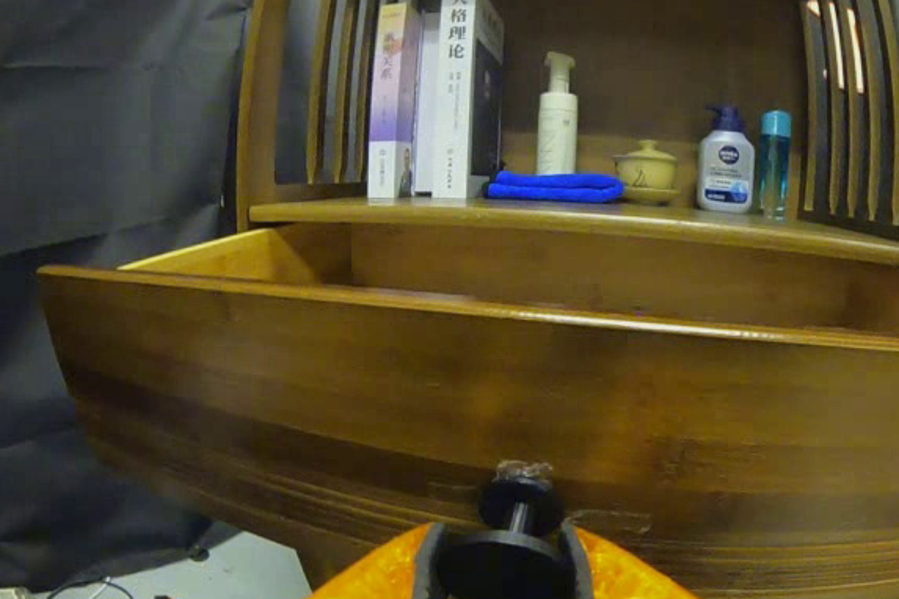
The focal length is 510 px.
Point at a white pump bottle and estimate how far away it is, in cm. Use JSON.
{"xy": [559, 118], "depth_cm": 51.9}
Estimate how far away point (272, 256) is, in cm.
36.1
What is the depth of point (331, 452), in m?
0.164
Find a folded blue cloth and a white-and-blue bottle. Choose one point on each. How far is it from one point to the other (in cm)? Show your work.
Folded blue cloth: at (554, 188), depth ≈ 49.1 cm
White-and-blue bottle: at (725, 165), depth ≈ 50.9 cm
Difference across the image ≈ 19.9 cm
Depth difference = 50.9 - 49.1 = 1.8 cm
Straight-line distance = √(difference across the image² + depth difference²) = √(19.9² + 1.8²) = 20.0 cm
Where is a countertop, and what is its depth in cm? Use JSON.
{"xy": [848, 239], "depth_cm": 30.2}
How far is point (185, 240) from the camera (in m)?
0.774
